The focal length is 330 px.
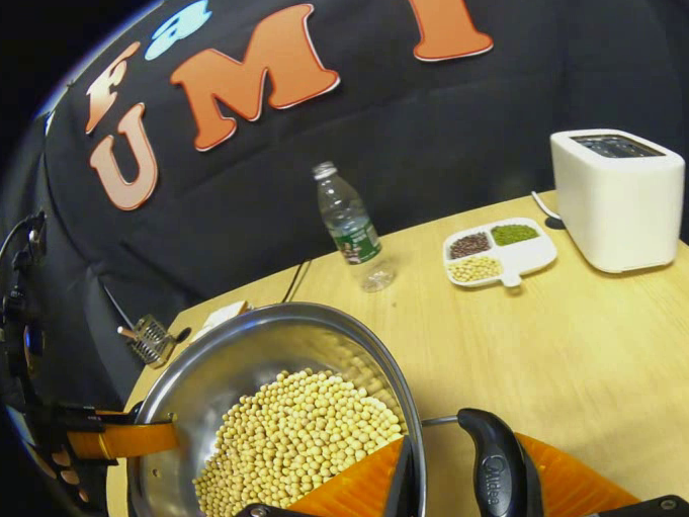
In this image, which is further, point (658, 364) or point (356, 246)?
point (356, 246)

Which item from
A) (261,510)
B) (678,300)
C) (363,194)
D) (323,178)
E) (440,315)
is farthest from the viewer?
(363,194)

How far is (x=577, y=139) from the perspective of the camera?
13.05 inches

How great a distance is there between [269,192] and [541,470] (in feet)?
2.365

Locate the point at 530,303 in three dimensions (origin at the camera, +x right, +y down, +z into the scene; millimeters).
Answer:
(210, 56, 324)

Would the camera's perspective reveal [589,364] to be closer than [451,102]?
Yes

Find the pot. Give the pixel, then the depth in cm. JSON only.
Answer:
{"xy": [212, 402], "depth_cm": 25.9}

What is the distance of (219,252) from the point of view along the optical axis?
798mm

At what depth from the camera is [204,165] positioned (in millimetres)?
689

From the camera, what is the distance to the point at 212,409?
0.256 meters

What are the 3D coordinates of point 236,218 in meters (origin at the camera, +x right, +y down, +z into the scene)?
(-0.266, -0.112, 0.747)

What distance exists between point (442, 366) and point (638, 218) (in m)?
0.282

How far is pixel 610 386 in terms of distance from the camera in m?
0.183

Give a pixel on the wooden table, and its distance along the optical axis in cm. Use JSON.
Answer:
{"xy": [637, 361], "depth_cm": 18.5}

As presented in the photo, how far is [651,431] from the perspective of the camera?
0.413ft

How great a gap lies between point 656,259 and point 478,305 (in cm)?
23.5

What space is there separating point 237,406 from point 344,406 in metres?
0.118

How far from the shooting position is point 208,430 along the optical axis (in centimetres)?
24.4

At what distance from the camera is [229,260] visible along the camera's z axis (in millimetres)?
805
